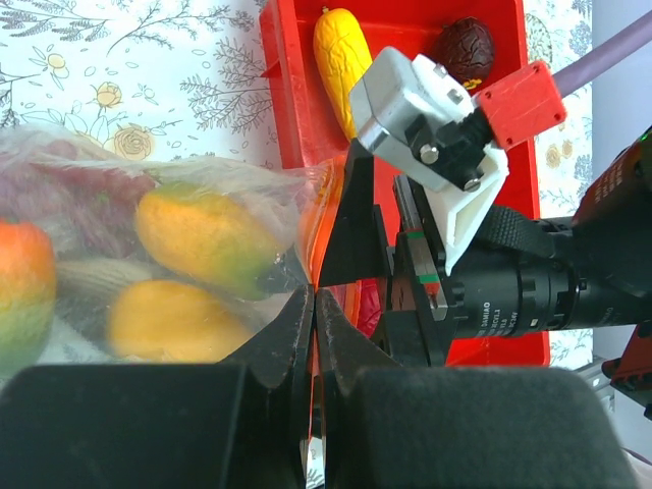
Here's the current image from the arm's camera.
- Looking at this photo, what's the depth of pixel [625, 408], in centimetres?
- About 70.2 cm.
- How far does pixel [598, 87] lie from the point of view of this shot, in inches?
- Around 26.1 in.
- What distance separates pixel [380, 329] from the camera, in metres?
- That's 0.145 m.
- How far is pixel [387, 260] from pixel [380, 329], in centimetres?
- I'd say 8.0 cm.
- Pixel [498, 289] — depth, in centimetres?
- Around 17.5 cm.
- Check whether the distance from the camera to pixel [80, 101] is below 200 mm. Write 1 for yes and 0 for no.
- 0
